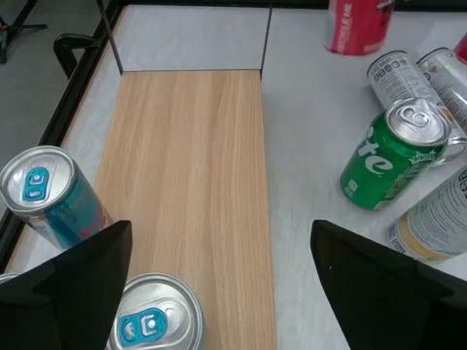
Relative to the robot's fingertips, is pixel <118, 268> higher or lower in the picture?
Lower
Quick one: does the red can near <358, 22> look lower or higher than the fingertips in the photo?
Higher
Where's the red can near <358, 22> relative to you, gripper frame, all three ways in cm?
Right by 17.6 cm, up by 9.9 cm, forward by 28.7 cm
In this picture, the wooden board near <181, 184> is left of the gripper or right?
Left
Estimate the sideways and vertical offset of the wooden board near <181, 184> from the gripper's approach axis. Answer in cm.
Left by 2.0 cm, down by 7.3 cm
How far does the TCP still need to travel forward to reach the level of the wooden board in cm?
23.6 cm
